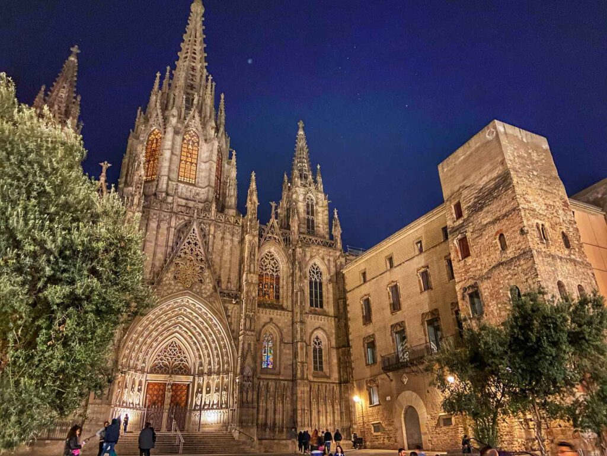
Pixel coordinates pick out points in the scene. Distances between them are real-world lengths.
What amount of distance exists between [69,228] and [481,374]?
1324cm

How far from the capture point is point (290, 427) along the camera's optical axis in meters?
25.3

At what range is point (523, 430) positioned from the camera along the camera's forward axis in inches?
609

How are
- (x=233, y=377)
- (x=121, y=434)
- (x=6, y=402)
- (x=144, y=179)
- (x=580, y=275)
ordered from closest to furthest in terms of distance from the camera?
(x=6, y=402)
(x=580, y=275)
(x=121, y=434)
(x=233, y=377)
(x=144, y=179)

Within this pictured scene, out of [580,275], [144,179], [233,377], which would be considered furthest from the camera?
[144,179]

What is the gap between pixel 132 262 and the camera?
40.5 feet

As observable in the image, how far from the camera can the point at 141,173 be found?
27.4 meters

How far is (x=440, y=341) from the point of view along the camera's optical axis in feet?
66.8

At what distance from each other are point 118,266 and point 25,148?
12.5ft

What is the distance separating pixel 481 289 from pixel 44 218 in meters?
16.5

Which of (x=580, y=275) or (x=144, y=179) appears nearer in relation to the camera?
(x=580, y=275)

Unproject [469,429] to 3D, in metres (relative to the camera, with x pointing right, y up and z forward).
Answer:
(7.05, -8.56, 17.80)

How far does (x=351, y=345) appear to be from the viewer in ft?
92.8

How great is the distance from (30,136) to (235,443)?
17.8 metres

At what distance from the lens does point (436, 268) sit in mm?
22312

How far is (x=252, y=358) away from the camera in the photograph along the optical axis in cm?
2469

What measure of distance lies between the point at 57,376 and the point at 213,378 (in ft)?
52.0

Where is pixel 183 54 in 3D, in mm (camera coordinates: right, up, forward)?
(-11651, 16830, 40594)

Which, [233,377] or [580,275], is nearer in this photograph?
[580,275]

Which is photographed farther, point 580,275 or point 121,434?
point 121,434

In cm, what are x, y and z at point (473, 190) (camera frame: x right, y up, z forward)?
(817, 180, 2005)

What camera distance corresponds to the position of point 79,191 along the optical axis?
1132cm

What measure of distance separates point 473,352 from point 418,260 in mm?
9654
